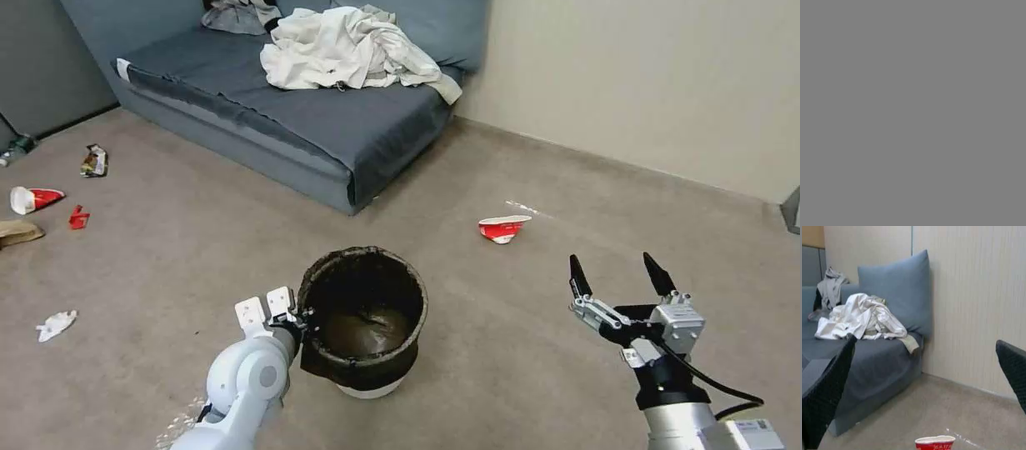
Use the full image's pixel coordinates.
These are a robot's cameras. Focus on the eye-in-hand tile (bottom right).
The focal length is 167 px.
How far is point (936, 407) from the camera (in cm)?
95.2
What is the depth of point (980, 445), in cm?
71.5
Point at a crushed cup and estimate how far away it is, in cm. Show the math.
Position in the image: (935, 444)
Endpoints: (915, 444), (952, 444)
Apparent size = 952 - 915 = 37 px
Physical size ≈ 14.3 cm
Distance from the camera = focal length · physical size / apparent size = 167 · 14.3 / 37 = 64.5 cm
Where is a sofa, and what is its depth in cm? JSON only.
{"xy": [879, 362], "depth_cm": 87.6}
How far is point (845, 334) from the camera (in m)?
1.01
